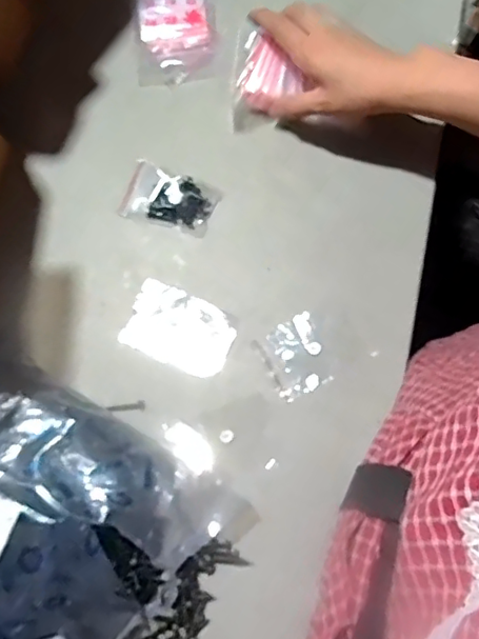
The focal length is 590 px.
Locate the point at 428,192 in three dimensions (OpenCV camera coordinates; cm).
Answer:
(17.6, -11.9, 53.1)

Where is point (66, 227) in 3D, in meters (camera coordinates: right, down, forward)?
(-0.156, -0.085, 0.540)

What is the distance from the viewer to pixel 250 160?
54.9 centimetres

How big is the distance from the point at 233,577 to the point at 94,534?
0.373 ft

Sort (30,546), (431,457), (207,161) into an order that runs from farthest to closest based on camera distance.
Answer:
(207,161) > (30,546) > (431,457)

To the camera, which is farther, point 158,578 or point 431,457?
point 158,578

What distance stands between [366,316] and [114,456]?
0.23 m

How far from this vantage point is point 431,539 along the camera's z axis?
0.31 meters

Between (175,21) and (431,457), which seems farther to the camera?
(175,21)

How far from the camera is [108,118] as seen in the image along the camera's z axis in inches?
22.19

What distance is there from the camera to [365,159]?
54.5 cm

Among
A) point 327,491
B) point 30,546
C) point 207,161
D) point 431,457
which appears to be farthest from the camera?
point 207,161

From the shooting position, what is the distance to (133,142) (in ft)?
1.83

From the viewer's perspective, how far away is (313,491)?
0.50 meters

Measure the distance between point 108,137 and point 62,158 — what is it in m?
0.05

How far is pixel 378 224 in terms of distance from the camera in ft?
1.72

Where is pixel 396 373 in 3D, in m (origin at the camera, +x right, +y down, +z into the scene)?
(0.131, 0.042, 0.503)

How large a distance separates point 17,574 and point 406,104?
44.3 centimetres

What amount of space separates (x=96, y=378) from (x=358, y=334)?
0.742ft

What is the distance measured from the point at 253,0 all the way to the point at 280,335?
1.207 feet

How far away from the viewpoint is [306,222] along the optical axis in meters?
0.54

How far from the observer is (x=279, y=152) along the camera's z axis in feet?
1.80
